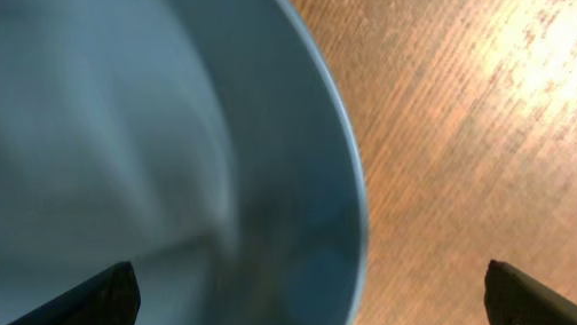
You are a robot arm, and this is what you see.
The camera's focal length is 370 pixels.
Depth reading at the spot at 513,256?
about 6.0 in
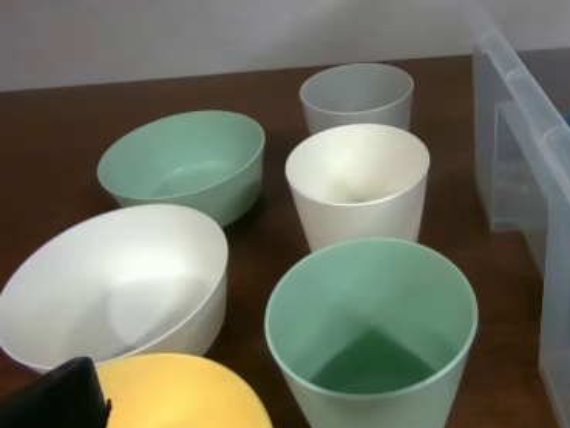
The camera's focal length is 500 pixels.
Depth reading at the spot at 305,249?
about 13.4 in
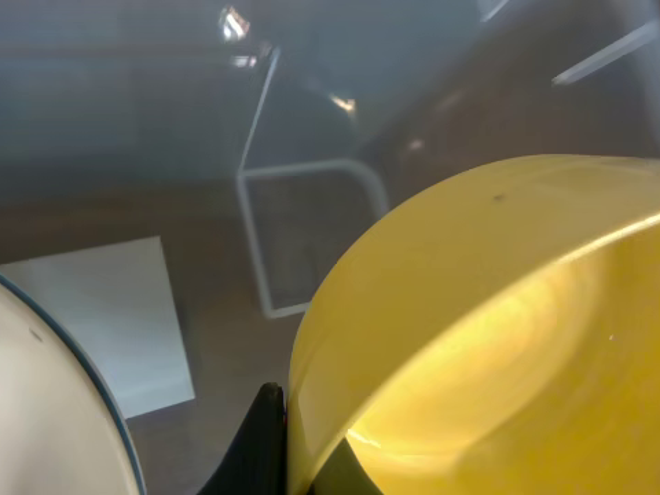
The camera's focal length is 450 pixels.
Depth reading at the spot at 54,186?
about 7.2 in
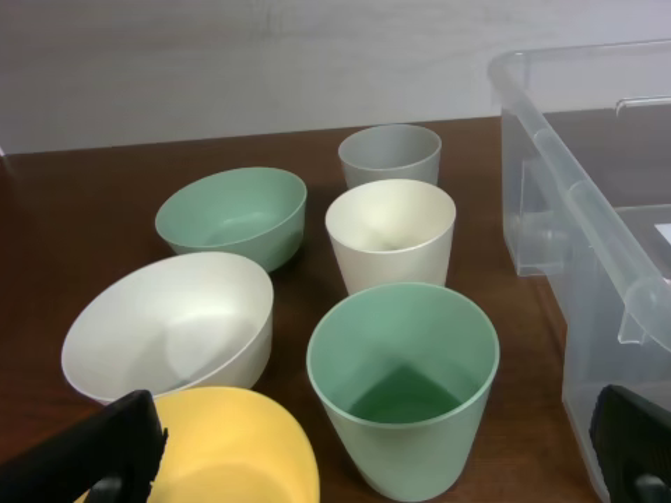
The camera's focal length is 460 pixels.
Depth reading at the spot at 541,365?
about 10.2 in
